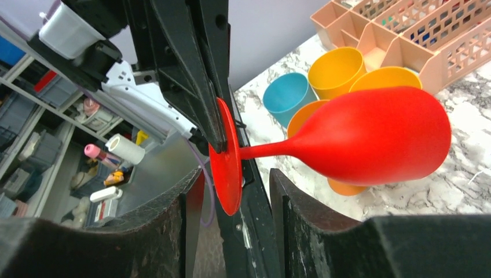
1. Suppose a leash fixed at the camera lets a toy go as far as the blue cup at most. Could the toy get to the red disc?
yes
2. If the gripper must move toward the blue cup, should it shift right or left in the camera image?
right
3. If a second camera were placed far out along the first camera's view direction, facing back at it, which object would it see as closer, the blue cup or the red disc?
the blue cup
4. If the robot collected items in top-down order as shown in the photo, which of the blue cup or the red disc would be collected earlier?
the blue cup
5. If a perception system reported the blue cup's side relative to the gripper in the camera view without error, which side would it report, right or left?
right
